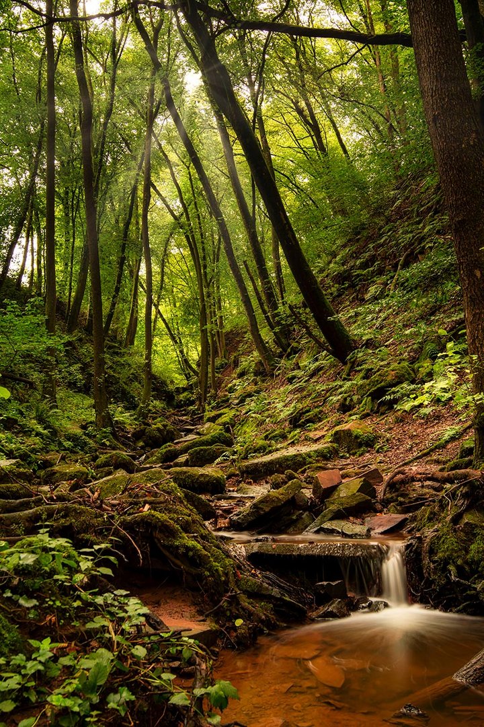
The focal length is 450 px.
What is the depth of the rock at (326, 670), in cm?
343.4
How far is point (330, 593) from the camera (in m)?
4.688
